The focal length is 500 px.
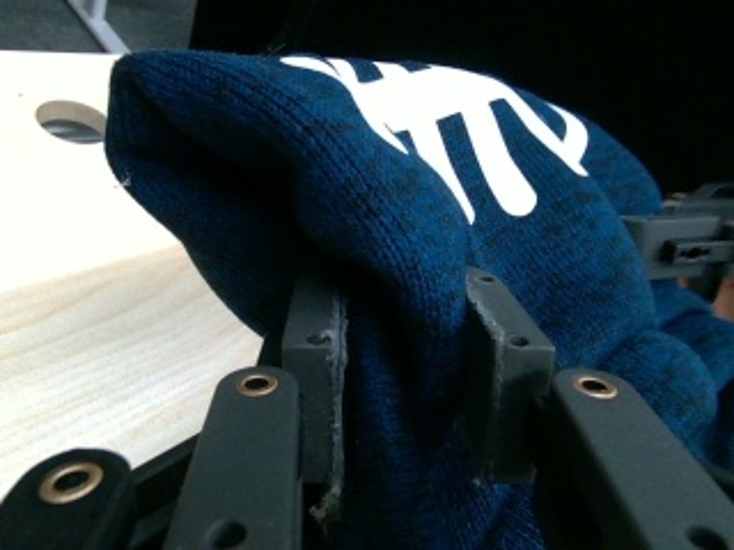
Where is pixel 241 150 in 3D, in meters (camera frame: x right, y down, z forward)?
(-0.023, -0.023, 0.091)

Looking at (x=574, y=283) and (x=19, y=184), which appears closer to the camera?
(x=574, y=283)

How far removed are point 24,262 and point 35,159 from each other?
0.09 metres

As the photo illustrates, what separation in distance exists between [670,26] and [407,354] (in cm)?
113.6

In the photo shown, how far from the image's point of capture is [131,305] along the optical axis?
287mm

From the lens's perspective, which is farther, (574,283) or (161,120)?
(574,283)

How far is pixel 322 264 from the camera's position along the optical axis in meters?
0.10

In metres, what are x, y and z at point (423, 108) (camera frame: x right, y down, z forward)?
(0.017, -0.049, 0.149)

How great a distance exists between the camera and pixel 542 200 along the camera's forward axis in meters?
0.15

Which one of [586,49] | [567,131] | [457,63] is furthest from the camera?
[457,63]

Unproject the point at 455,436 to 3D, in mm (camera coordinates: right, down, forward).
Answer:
(16, 30, 94)

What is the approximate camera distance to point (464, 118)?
158 millimetres

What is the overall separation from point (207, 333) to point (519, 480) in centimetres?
25.1

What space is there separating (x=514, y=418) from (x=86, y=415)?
0.23m

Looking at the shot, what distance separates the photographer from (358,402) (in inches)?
3.53

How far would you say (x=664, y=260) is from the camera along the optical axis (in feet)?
0.62

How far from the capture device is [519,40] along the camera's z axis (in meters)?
1.13

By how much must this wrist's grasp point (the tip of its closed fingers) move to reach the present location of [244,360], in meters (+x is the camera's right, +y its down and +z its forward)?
(-0.081, 0.045, 0.187)

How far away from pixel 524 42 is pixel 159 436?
115.4 centimetres

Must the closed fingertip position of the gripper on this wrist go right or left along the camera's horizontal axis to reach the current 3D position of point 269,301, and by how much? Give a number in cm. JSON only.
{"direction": "left", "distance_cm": 2.7}

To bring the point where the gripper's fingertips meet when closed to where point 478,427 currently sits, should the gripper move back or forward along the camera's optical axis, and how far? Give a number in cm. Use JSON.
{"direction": "back", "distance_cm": 3.0}

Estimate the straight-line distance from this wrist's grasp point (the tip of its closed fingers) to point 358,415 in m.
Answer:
0.03

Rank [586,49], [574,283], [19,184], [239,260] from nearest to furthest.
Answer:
[239,260], [574,283], [19,184], [586,49]

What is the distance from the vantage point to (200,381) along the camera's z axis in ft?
0.92

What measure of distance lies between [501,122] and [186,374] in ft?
0.69

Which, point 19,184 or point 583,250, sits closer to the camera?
point 583,250

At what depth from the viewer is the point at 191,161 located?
0.10m
